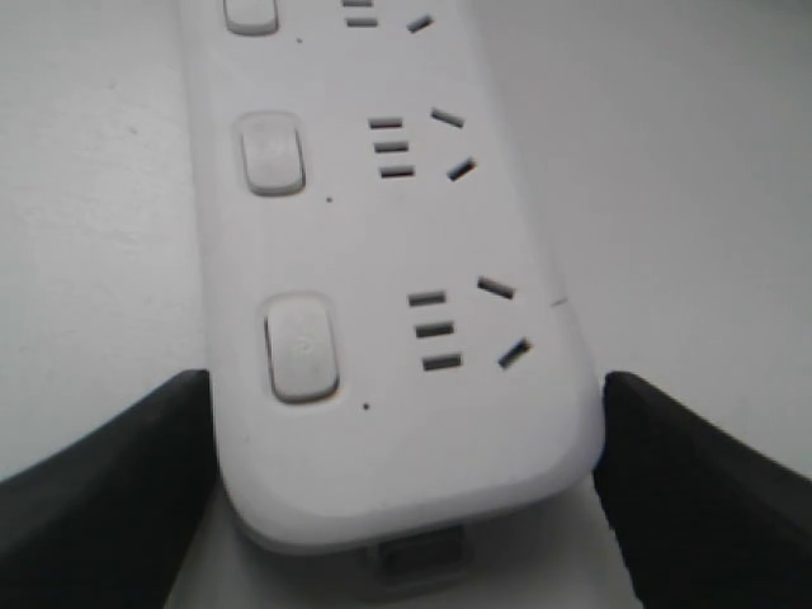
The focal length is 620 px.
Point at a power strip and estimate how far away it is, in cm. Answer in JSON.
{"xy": [395, 227], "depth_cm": 12.4}
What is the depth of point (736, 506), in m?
0.076
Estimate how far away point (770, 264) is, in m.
0.175
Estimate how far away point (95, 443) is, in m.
0.087
